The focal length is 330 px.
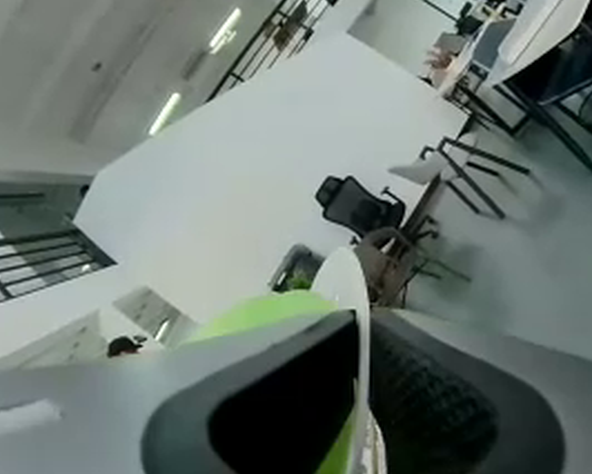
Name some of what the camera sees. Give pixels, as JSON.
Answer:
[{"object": "cabbage", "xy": [245, 317]}]

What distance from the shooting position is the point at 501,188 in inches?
86.61

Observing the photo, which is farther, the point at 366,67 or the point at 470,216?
the point at 366,67

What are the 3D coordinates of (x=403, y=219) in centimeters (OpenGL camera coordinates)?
(114.3, 16.5, -349.9)

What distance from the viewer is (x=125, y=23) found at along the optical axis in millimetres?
5467

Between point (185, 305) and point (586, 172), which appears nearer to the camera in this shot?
point (586, 172)

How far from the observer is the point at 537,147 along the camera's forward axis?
74.43 inches

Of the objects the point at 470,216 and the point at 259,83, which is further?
the point at 259,83

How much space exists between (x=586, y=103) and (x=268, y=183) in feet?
10.914

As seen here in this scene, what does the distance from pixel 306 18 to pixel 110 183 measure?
14.199 feet

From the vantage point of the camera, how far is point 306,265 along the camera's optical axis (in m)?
3.394

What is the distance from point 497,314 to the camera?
1.605m

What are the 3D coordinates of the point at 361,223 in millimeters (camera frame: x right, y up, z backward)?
(669, 127, -3459)

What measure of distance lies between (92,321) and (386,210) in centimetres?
328.2

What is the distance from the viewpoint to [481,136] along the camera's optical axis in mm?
3089

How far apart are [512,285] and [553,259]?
0.290 meters

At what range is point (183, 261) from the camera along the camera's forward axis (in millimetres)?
4248

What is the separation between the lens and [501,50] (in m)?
1.050
